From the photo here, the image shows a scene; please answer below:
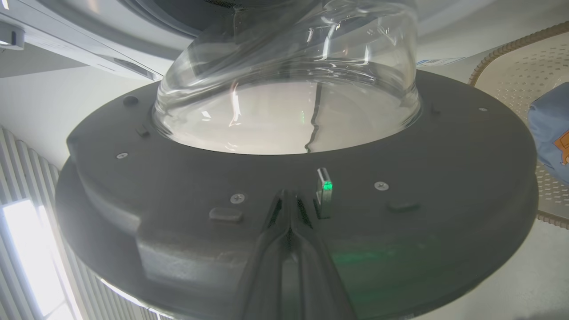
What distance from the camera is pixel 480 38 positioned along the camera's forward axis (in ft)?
1.066

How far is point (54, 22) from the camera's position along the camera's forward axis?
211 mm

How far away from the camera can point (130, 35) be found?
273 mm

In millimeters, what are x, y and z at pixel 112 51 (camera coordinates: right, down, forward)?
(-239, -177, 299)

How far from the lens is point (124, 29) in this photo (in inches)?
10.17

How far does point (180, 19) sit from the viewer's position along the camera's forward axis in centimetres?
25.9

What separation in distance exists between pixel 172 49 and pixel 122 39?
6.7 cm

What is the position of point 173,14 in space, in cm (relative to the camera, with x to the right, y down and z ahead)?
(-12.7, -19.0, 24.8)

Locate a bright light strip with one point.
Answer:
(30, 253)

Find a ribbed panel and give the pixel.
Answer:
(22, 169)

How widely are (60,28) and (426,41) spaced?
0.483m

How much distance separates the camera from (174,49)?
324 mm

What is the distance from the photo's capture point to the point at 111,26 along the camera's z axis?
24.8 cm

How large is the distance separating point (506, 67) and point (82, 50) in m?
0.758

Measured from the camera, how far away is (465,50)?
377mm

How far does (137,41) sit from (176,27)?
0.061 m
